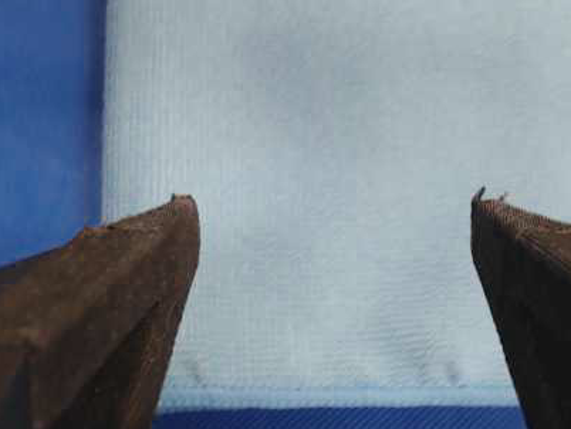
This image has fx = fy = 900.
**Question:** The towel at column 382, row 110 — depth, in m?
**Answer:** 0.24

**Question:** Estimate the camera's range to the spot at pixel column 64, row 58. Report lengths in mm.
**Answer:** 259

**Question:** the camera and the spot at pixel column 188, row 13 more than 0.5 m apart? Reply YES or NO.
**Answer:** NO.

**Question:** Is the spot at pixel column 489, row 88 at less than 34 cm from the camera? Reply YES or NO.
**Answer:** YES.

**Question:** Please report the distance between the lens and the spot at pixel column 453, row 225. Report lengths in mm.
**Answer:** 228

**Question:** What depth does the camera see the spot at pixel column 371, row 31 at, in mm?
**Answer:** 249

